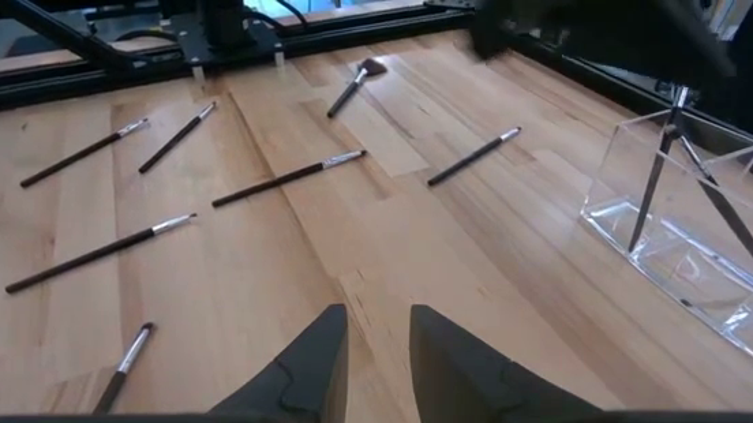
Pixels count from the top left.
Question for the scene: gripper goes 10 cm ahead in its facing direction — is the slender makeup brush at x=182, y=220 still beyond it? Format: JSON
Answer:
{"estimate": true}
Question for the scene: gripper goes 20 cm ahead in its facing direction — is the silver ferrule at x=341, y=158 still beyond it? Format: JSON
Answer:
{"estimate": true}
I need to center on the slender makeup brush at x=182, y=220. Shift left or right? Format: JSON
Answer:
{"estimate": "left"}
